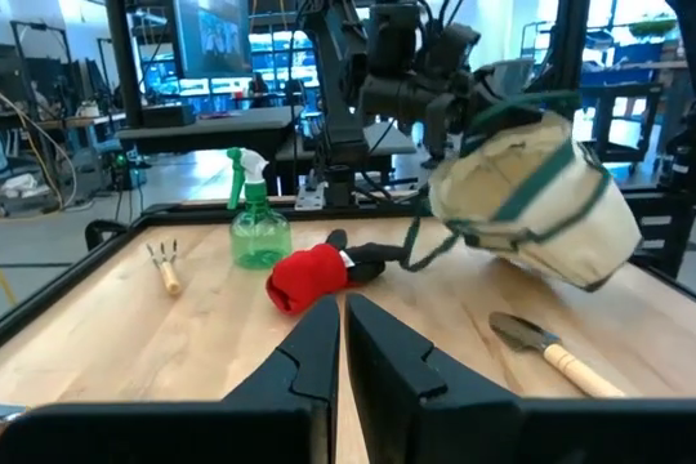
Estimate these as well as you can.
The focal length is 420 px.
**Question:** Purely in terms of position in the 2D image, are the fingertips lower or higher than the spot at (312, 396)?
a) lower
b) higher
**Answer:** b)

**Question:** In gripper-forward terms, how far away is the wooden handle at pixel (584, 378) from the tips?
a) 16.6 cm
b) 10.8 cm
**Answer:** a)

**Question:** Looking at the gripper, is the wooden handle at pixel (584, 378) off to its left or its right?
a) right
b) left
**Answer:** a)

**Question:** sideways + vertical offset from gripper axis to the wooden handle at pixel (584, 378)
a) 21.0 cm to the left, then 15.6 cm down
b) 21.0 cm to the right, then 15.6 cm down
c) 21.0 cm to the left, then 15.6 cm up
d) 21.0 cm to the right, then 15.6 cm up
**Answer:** b)

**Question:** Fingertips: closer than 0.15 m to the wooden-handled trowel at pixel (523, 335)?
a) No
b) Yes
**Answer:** a)

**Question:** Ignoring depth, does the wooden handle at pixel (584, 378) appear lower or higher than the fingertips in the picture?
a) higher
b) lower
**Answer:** b)

